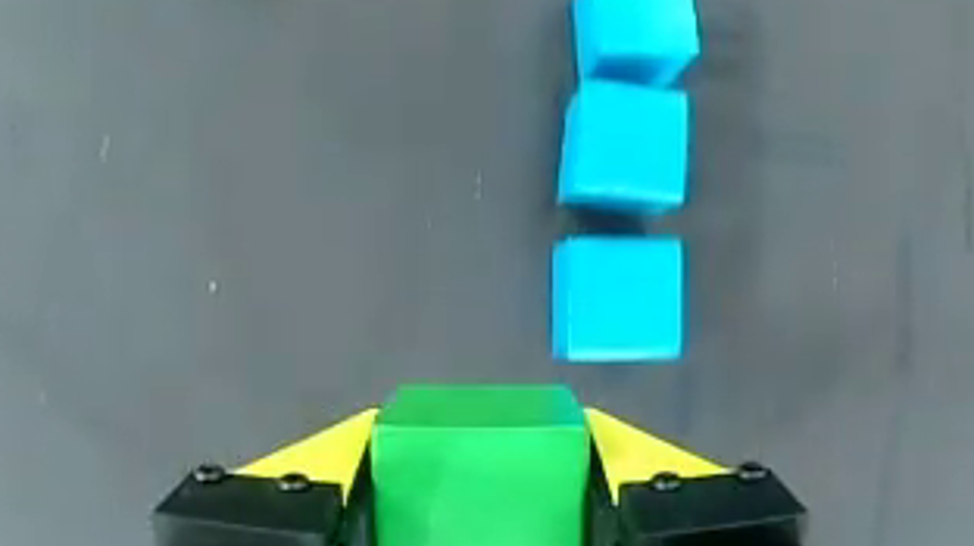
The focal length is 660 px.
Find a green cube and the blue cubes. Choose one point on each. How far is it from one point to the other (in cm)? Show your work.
Green cube: pixel (479, 519), depth: about 7.7 cm
Blue cubes: pixel (625, 151), depth: about 17.0 cm
Difference in the image plane: about 6.2 cm
Depth difference = 17.0 - 7.7 = 9.3 cm
Straight-line distance = sqrt(difference in the image plane^2 + depth difference^2) = sqrt(6.2^2 + 9.3^2) = 11.2 cm
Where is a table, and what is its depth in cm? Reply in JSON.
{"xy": [176, 238], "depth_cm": 18.7}
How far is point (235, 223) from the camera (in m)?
0.19
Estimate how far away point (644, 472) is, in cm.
7.7
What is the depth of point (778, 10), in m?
0.21
